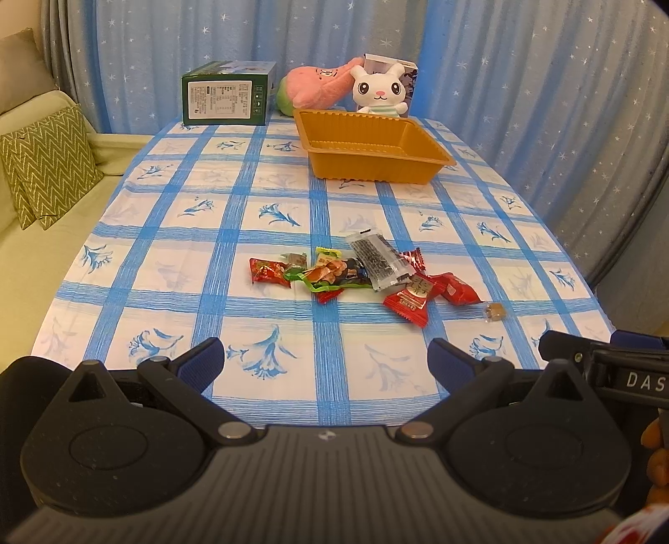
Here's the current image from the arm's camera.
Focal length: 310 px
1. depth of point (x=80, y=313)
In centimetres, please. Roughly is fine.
27 centimetres.
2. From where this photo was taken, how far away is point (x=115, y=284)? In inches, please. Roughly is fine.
12 inches.
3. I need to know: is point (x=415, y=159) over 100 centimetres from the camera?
No.
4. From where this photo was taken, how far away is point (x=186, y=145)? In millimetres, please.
564 millimetres.
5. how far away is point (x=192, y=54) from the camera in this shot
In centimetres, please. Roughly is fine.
86 centimetres.
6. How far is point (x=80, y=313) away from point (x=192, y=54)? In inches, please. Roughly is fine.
41 inches.
